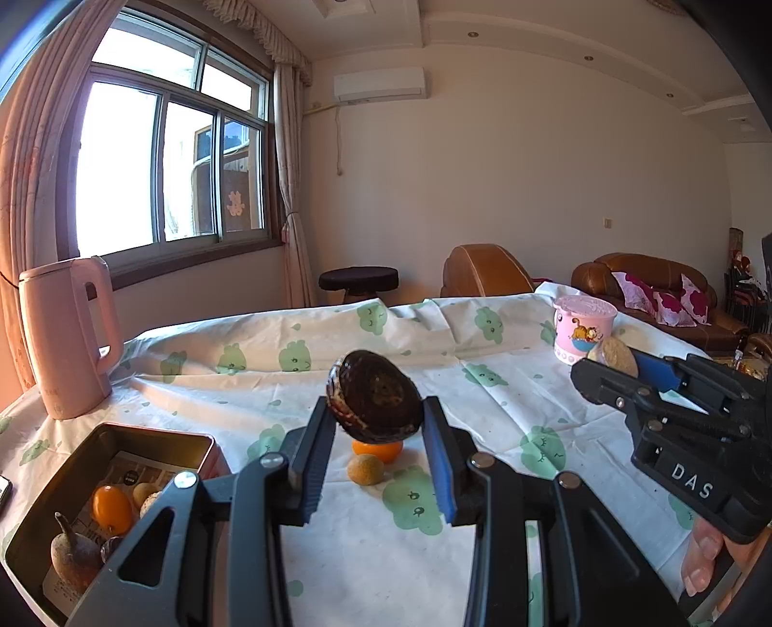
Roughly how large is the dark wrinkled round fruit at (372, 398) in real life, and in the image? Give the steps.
True size ≈ 3.8 cm
Edges: (347, 355), (398, 440)
Apparent size = sqrt((398 - 347)^2 + (440 - 355)^2) = 99 px
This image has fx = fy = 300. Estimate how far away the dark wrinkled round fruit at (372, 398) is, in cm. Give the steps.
Depth = focal length * true size / apparent size = 300 * 3.8 / 99 = 11.5 cm
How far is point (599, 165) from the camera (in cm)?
182.6
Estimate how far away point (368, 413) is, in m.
0.103
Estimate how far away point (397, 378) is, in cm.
11.6
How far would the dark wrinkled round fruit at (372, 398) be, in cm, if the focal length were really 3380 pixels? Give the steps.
Depth = focal length * true size / apparent size = 3380 * 3.8 / 99 = 129.7 cm
